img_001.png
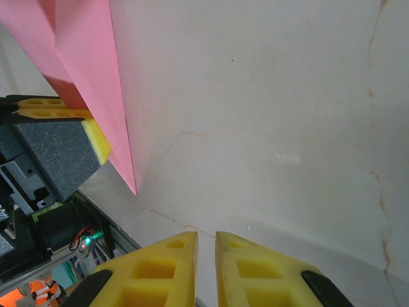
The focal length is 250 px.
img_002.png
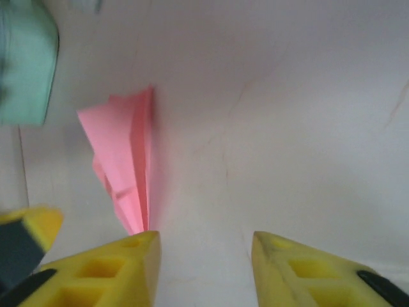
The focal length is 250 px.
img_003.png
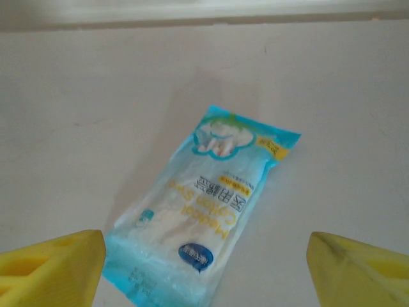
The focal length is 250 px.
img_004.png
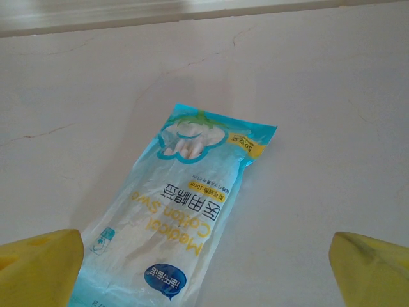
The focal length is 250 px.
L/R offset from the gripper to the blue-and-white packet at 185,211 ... 0.5 inches to the left
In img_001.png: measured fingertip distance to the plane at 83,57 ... 5.1 inches
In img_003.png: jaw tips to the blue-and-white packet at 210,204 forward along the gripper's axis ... 3.3 inches
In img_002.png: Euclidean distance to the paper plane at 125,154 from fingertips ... 8.2 inches
